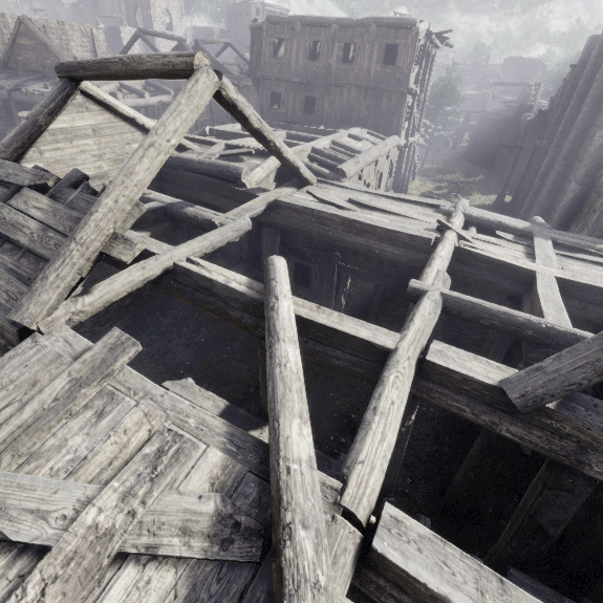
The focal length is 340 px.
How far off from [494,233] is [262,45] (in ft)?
63.4

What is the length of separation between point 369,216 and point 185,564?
26.3 feet

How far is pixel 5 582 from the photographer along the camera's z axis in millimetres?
2700

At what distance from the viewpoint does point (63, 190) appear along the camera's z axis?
20.0 feet

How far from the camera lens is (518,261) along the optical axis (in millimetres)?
7215

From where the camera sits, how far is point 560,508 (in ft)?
15.2

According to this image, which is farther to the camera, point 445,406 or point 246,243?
point 246,243

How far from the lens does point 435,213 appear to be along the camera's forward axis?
30.6 feet

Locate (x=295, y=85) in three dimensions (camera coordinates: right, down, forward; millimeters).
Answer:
(-395, -13328, 20310)

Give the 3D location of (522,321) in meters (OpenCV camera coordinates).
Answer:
(3.56, 0.31, 5.41)

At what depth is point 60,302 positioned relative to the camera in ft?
15.8

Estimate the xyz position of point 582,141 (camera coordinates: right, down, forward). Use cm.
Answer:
(1347, -771, 1587)

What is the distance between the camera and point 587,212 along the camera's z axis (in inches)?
478

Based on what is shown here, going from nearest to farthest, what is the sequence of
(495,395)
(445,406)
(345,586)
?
(345,586) → (495,395) → (445,406)

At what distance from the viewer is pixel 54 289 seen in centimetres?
471

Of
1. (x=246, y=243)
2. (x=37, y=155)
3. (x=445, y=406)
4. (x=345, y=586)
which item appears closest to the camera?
(x=345, y=586)

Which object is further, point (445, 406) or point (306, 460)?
point (445, 406)

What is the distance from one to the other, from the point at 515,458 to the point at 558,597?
5.06 metres

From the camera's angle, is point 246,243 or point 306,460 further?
point 246,243

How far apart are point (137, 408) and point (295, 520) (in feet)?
7.05

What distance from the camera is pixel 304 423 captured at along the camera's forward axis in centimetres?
330

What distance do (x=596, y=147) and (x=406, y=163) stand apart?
1260cm

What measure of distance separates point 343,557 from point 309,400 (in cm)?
798
